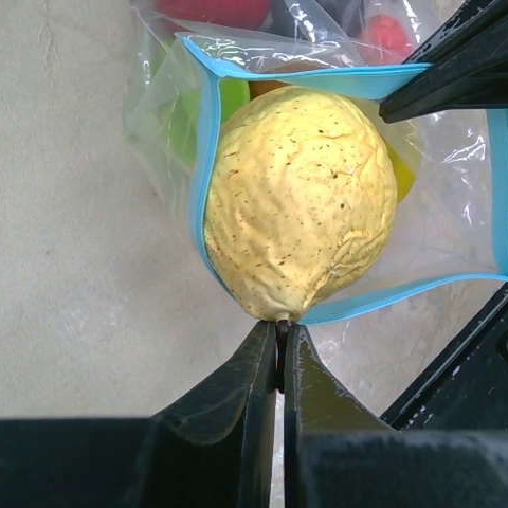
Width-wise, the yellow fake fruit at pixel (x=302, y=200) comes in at six centimetres.
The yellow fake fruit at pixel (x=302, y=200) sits thirteen centimetres from the camera.
